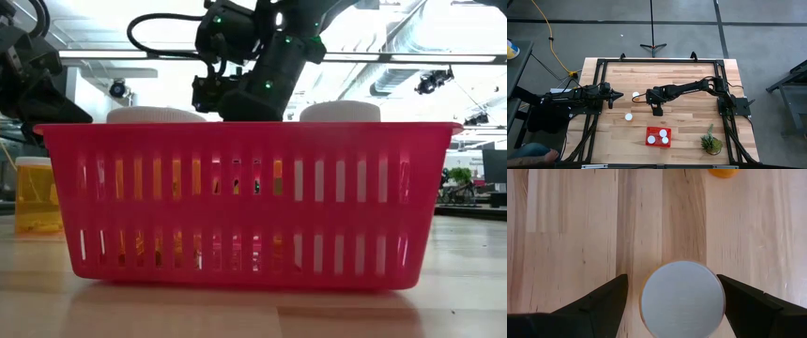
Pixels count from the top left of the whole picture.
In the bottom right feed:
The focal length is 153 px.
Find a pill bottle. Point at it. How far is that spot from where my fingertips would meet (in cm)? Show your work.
Where the fingertips would meet: at (674, 279), depth ≈ 10.9 cm
Pill bottle: at (682, 298), depth ≈ 8.1 cm
Ahead = object depth − fingertip depth = 8.1 − 10.9 = -2.8 cm
Right of the fingertips ≈ 0.2 cm
Down from the fingertips ≈ 0.5 cm
Total distance = √(ahead² + right² + down²) = √((-2.8)² + 0.2² + 0.5²) = 2.9 cm
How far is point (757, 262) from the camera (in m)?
0.151
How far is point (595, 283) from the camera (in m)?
0.144
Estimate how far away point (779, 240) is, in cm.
15.3
